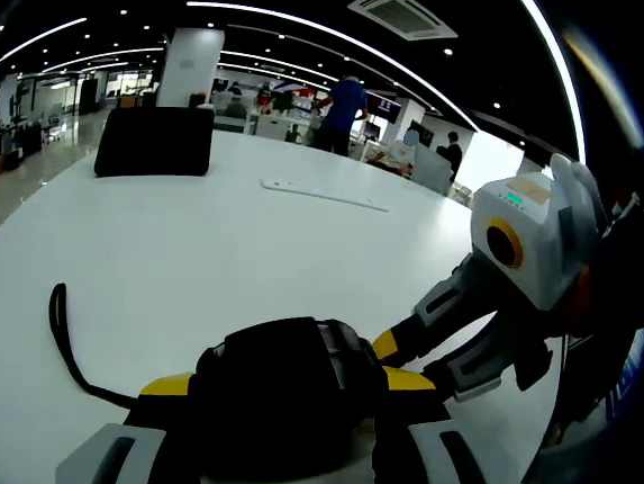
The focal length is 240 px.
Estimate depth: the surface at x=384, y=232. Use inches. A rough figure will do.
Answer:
It's 17 inches away.
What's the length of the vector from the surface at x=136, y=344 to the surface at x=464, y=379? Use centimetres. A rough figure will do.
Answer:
Estimated: 22 centimetres.
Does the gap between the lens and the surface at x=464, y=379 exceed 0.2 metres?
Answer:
no
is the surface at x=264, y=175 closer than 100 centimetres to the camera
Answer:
yes
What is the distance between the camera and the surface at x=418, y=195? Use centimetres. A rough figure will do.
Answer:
Its depth is about 96 centimetres.
